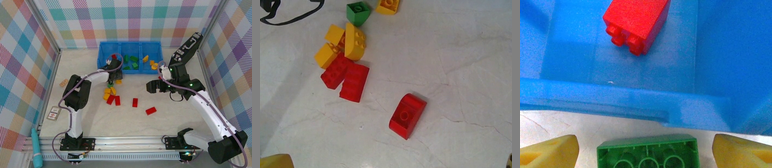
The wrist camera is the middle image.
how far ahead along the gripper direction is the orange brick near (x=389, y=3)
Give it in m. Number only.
0.330

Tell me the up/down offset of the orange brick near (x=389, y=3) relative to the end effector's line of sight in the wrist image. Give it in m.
up by 0.032

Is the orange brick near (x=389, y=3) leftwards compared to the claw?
yes

